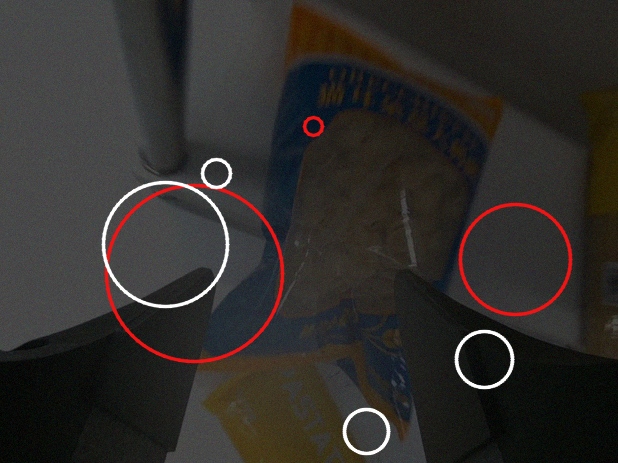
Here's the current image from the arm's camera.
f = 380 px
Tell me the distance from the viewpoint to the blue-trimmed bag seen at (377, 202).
Roughly 9.6 inches

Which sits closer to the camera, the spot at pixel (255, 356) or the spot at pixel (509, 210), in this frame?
The spot at pixel (255, 356)

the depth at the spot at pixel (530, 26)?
Roughly 13.2 inches

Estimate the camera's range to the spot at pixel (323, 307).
Roughly 8.8 inches

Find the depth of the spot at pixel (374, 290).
Roughly 9.4 inches

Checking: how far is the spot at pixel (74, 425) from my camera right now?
Roughly 2.6 inches

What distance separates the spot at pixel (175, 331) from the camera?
Roughly 4.4 inches

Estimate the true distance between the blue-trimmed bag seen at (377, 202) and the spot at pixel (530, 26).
Roughly 9.5 inches

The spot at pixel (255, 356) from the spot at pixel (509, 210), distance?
Roughly 10.1 inches

